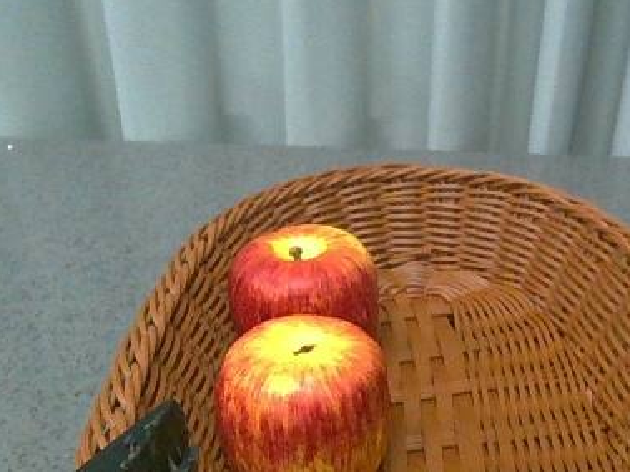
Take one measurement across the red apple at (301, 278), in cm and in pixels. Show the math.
Physical size ≈ 6.8 cm
Opposite edges: (228, 277), (376, 281)
Size in the image = √((376 − 228)² + (281 − 277)²) = 148 px
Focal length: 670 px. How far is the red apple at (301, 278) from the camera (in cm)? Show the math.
Depth = focal length × physical size / size in the image = 670 × 6.8 / 148 = 30.8 cm
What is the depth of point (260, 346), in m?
0.250
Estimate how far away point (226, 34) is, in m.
0.654
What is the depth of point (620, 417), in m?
0.295
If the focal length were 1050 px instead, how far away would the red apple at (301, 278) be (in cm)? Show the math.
Depth = focal length × physical size / size in the image = 1050 × 6.8 / 148 = 48.2 cm
